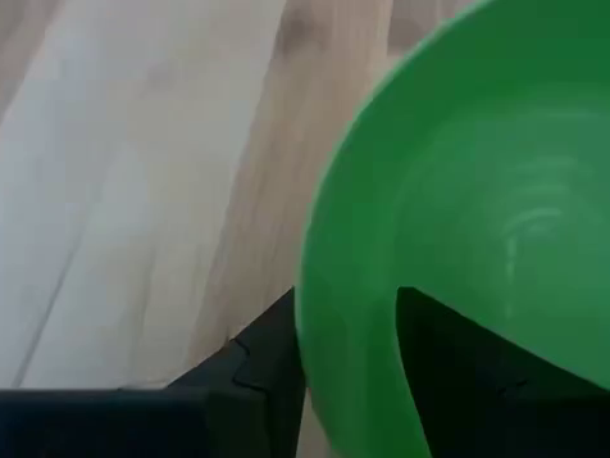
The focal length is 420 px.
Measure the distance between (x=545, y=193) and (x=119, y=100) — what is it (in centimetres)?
14.4

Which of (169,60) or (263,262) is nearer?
(263,262)

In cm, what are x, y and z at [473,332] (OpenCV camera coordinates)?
(3.1, 1.9, 7.6)

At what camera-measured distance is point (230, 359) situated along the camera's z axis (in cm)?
6.7

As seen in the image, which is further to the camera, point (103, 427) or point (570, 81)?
point (570, 81)

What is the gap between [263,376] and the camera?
62 mm

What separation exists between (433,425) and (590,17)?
9.5cm

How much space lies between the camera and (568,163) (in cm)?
11.4

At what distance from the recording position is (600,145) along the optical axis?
0.111 metres

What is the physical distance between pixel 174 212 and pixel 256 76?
6.0cm

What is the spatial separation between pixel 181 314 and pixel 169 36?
4.25 inches

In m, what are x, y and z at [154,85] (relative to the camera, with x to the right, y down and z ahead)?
(-0.055, -0.053, 0.154)

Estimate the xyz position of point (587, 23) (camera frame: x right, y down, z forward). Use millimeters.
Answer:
(65, -47, 93)

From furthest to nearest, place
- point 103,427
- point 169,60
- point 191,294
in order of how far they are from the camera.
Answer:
point 169,60 → point 191,294 → point 103,427

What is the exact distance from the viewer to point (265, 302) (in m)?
0.126

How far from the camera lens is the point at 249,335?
77mm

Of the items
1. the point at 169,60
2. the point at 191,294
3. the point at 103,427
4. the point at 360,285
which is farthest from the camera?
the point at 169,60

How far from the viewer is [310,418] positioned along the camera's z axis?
0.113 meters

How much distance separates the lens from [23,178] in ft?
0.458

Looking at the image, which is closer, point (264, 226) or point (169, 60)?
point (264, 226)

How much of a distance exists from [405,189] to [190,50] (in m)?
0.104

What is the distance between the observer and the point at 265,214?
5.34 inches
